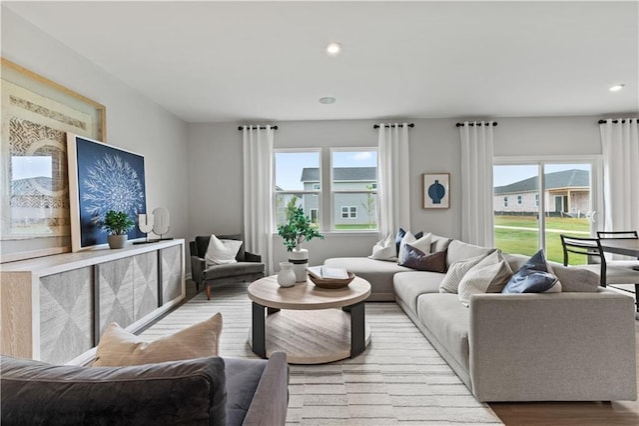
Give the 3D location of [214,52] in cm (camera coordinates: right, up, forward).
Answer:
(-97, 148, 269)

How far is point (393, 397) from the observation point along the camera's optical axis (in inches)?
70.9

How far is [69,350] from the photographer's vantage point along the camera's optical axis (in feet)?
6.45

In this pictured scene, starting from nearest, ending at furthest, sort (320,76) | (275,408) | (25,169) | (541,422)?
(275,408) < (541,422) < (25,169) < (320,76)

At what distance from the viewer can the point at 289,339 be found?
2480mm

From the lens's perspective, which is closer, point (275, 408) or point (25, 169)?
point (275, 408)

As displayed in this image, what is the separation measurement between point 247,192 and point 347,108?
2.07 meters

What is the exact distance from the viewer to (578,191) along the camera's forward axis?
4754mm

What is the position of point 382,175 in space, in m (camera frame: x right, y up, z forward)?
(1.03, 0.61, 4.72)

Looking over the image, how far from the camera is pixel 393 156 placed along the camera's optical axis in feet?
15.5

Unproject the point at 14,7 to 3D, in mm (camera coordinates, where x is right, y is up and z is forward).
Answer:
(-2171, 1461, 2070)

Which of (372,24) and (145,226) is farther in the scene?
(145,226)

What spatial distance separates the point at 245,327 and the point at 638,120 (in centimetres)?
642

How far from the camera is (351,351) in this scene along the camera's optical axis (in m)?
2.24

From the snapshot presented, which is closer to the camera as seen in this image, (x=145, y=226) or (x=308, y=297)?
(x=308, y=297)

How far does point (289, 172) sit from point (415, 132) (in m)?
2.20

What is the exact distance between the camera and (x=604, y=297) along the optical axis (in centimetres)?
164

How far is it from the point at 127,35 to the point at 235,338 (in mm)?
2734

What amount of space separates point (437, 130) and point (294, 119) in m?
2.37

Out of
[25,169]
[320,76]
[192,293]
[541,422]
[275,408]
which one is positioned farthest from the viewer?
[192,293]

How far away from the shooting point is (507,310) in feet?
5.47

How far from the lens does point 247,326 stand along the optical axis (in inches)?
112

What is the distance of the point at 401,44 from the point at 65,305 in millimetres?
3286
